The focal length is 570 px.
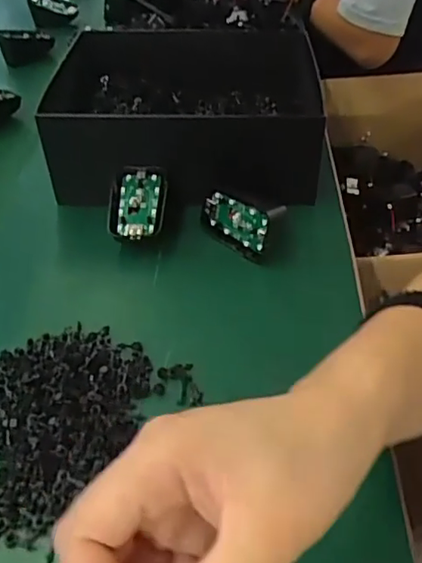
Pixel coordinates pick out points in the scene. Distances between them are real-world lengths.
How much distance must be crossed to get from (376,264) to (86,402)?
13.12 inches

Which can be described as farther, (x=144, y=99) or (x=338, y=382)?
(x=144, y=99)

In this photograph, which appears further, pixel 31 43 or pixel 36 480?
pixel 31 43

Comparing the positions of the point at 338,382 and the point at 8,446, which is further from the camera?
the point at 8,446

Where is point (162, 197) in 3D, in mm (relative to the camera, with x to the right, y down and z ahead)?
(-39, -68, 458)

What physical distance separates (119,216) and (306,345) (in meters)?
0.182

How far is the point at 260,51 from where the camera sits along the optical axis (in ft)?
1.822

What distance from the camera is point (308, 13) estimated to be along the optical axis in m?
0.818

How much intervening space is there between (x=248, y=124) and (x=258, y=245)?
94 millimetres

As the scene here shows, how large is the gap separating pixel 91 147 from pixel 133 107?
0.125m

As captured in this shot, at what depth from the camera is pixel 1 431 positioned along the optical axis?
33.5 cm

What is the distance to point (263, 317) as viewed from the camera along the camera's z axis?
17.86 inches

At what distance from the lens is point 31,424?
33.4cm

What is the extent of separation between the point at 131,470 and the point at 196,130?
31.7cm

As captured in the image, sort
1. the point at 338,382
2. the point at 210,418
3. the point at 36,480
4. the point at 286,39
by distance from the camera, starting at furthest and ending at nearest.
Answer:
the point at 286,39
the point at 36,480
the point at 338,382
the point at 210,418

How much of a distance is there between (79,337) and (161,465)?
0.221m

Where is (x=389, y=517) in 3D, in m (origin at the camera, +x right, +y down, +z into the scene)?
(0.094, 0.125, 0.297)

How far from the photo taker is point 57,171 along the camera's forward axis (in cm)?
47.3

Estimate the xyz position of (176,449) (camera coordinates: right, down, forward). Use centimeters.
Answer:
(-1.1, 5.3, 18.1)

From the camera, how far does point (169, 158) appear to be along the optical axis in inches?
18.23

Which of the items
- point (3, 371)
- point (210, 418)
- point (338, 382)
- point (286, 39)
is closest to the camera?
point (210, 418)

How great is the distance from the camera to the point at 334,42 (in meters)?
0.828

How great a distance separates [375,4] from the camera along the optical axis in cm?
74.8
